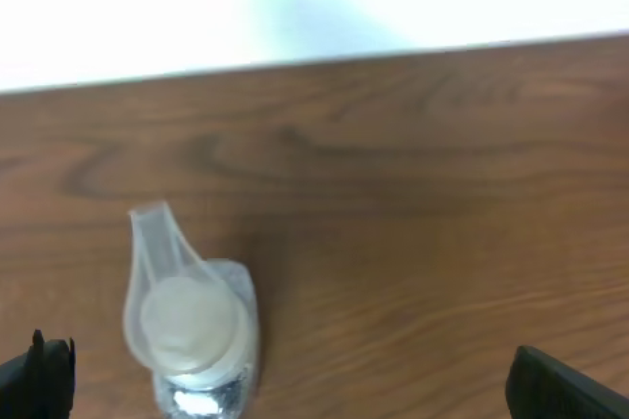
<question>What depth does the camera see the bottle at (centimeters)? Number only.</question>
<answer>14.0</answer>
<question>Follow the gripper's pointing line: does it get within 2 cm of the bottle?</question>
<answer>no</answer>
